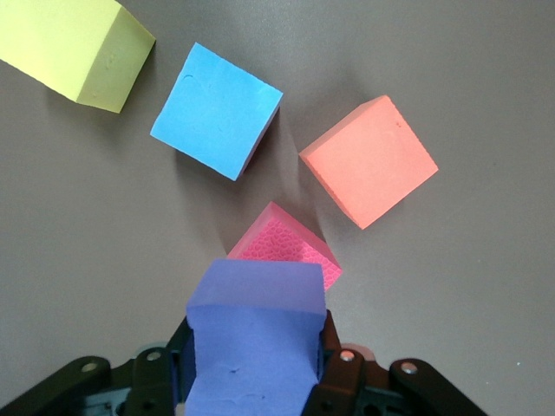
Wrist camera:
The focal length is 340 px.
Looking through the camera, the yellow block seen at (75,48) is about 19.1 centimeters away.
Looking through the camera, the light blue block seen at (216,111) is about 20.1 centimeters away.
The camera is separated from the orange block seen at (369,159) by 20.9 centimeters.
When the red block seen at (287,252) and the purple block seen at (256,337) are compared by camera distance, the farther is the red block.
